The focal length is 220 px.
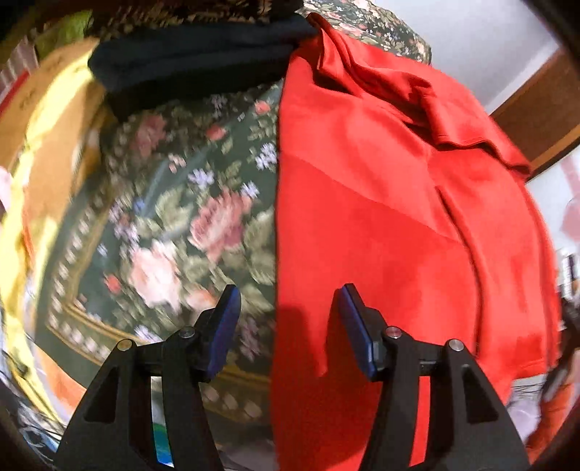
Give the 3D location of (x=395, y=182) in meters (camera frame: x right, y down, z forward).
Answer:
(0.080, -0.039, 0.152)

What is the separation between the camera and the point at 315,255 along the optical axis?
0.131 meters

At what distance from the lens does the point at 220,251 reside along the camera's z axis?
160mm

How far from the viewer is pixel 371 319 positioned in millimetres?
82

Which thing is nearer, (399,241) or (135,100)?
(399,241)

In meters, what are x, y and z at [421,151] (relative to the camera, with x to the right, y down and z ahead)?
(0.123, -0.077, 0.172)

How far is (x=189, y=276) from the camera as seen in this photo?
0.516 feet

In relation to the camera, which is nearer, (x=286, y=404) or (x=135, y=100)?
(x=286, y=404)

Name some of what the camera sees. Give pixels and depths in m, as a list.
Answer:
- large red garment (381, 217): 0.142 m
- folded black garment (192, 69): 0.171 m
- floral bedspread (174, 217): 0.175 m

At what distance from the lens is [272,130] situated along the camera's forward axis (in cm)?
19.5

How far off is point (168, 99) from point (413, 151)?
0.284m

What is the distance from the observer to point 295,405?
0.094 m

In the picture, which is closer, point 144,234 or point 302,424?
point 302,424

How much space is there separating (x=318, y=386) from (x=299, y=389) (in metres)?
0.010

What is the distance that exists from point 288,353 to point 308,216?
8.4cm

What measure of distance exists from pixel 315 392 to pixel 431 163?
0.691 feet

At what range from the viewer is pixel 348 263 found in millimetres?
127

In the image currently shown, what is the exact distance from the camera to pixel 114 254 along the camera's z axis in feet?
0.512
